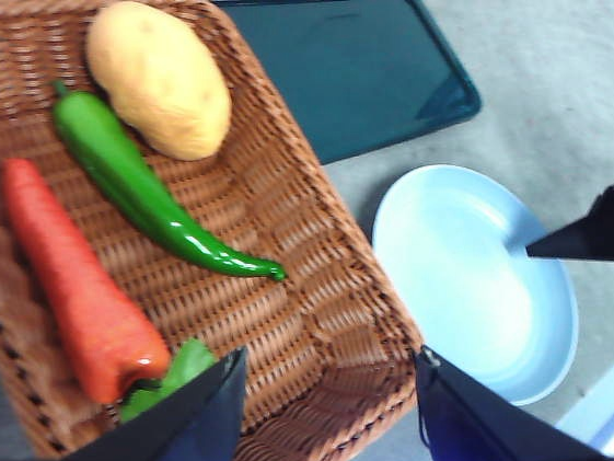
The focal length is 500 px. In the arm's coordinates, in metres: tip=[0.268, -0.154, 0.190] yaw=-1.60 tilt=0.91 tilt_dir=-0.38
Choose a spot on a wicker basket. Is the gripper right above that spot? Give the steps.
Wicker basket: at (312, 330)
Spot straight below the gripper: (201, 447)
Gap right in the image ≈ 0.062 m
Gap up in the image ≈ 0.075 m
Image right, in the arm's axes = (cos(yaw), sin(yaw)) = (cos(-1.60), sin(-1.60)) = (-0.029, -1.000)
Image up, in the arm's axes = (-sin(yaw), cos(yaw)) = (1.000, -0.029)
Move = gap right × image right + gap up × image up = 0.062 × (-0.029, -1.000) + 0.075 × (1.000, -0.029) = (0.073, -0.064) m
Goal = tip + move = (0.268, -0.154) + (0.073, -0.064) = (0.341, -0.218) m
Distance to move = √(0.073² + (-0.064)²) = 0.097 m
Lined up (within 0.02 m)? 0.097 ≥ 0.02, so no
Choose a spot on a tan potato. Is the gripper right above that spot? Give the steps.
Tan potato: at (160, 78)
Spot straight below the gripper: (201, 447)
Gap right in the image ≈ -0.059 m
Gap up in the image ≈ 0.180 m
Image right, in the arm's axes = (cos(yaw), sin(yaw)) = (cos(-1.60), sin(-1.60)) = (-0.029, -1.000)
Image up, in the arm's axes = (-sin(yaw), cos(yaw)) = (1.000, -0.029)
Move = gap right × image right + gap up × image up = -0.059 × (-0.029, -1.000) + 0.180 × (1.000, -0.029) = (0.182, 0.054) m
Goal = tip + move = (0.268, -0.154) + (0.182, 0.054) = (0.450, -0.100) m
Distance to move = √(0.182² + 0.054²) = 0.190 m
Lined up (within 0.02 m)? 0.190 ≥ 0.02, so no
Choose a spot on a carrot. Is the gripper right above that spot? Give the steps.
Carrot: at (72, 290)
Spot straight below the gripper: (201, 447)
Gap right in the image ≈ -0.078 m
Gap up in the image ≈ 0.063 m
Image right, in the arm's axes = (cos(yaw), sin(yaw)) = (cos(-1.60), sin(-1.60)) = (-0.029, -1.000)
Image up, in the arm's axes = (-sin(yaw), cos(yaw)) = (1.000, -0.029)
Move = gap right × image right + gap up × image up = -0.078 × (-0.029, -1.000) + 0.063 × (1.000, -0.029) = (0.065, 0.076) m
Goal = tip + move = (0.268, -0.154) + (0.065, 0.076) = (0.333, -0.078) m
Distance to move = √(0.065² + 0.076²) = 0.100 m
Lined up (within 0.02 m)? 0.100 ≥ 0.02, so no
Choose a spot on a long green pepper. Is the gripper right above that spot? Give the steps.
Long green pepper: at (149, 198)
Spot straight below the gripper: (201, 447)
Gap right in the image ≈ -0.053 m
Gap up in the image ≈ 0.126 m
Image right, in the arm's axes = (cos(yaw), sin(yaw)) = (cos(-1.60), sin(-1.60)) = (-0.029, -1.000)
Image up, in the arm's axes = (-sin(yaw), cos(yaw)) = (1.000, -0.029)
Move = gap right × image right + gap up × image up = -0.053 × (-0.029, -1.000) + 0.126 × (1.000, -0.029) = (0.128, 0.049) m
Goal = tip + move = (0.268, -0.154) + (0.128, 0.049) = (0.396, -0.105) m
Distance to move = √(0.128² + 0.049²) = 0.137 m
Lined up (within 0.02 m)? 0.137 ≥ 0.02, so no
